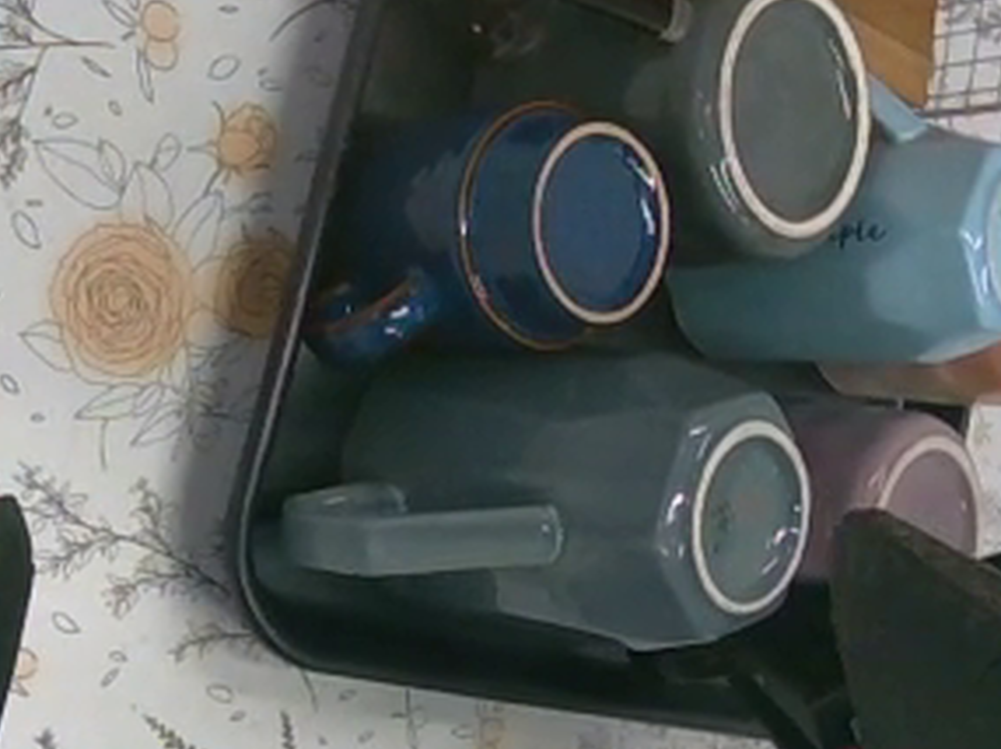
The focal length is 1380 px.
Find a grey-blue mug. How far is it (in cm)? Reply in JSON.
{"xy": [554, 498], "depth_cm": 33.5}
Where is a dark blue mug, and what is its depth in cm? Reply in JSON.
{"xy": [533, 225], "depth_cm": 32.9}
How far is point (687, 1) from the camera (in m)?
0.36
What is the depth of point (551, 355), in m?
0.36
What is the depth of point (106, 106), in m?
0.34
